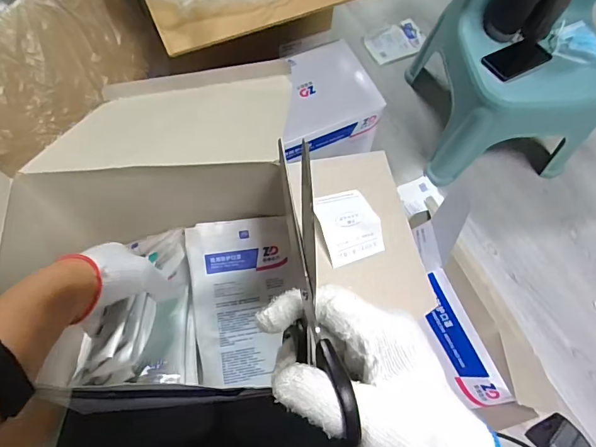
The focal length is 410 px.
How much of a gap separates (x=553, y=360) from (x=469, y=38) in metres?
0.818

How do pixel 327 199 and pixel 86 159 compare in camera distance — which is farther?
pixel 86 159

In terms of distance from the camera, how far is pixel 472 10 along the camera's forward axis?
0.946m

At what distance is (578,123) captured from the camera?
100.5 cm

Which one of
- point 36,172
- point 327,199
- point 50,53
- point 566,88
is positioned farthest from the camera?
point 566,88

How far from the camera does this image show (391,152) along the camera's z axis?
123.9 centimetres

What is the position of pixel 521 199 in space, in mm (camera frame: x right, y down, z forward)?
(630, -68, 1158)

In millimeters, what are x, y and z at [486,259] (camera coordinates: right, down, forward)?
(513, 97, 1120)

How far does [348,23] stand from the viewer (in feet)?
4.377

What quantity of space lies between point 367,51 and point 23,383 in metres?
1.316

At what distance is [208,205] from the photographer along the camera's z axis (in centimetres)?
45.2

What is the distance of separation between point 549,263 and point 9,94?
4.100 feet

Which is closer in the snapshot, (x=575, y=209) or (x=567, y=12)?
(x=567, y=12)

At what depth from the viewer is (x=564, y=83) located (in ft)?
3.074

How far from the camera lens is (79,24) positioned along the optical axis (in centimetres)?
67.5

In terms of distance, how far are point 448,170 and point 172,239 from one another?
854 millimetres

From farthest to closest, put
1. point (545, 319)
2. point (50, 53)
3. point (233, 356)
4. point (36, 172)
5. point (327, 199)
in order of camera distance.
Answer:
point (545, 319) → point (50, 53) → point (233, 356) → point (36, 172) → point (327, 199)

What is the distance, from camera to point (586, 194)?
1.159 meters

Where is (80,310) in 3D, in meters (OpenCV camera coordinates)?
(-0.177, 0.071, 0.336)

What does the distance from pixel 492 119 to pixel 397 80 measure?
426 mm

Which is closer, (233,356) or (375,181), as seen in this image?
(375,181)

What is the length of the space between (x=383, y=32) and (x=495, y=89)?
562 millimetres

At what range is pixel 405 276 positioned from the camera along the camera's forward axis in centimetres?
34.6
